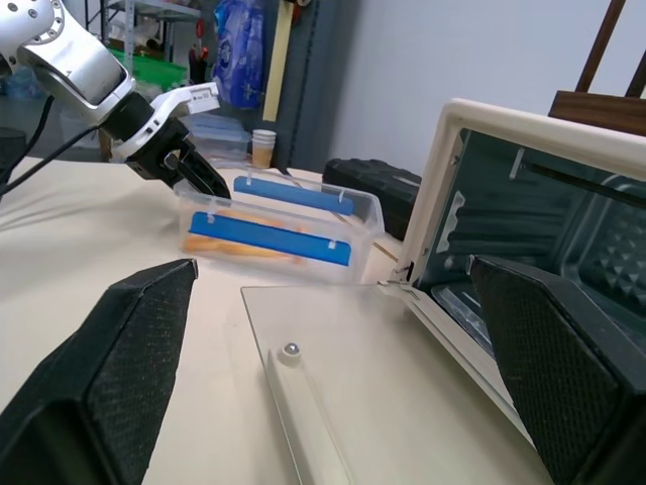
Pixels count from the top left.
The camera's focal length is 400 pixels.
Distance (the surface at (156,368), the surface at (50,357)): 1.9 centimeters
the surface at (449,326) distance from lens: 29.5 centimeters
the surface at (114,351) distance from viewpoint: 6.1 centimeters
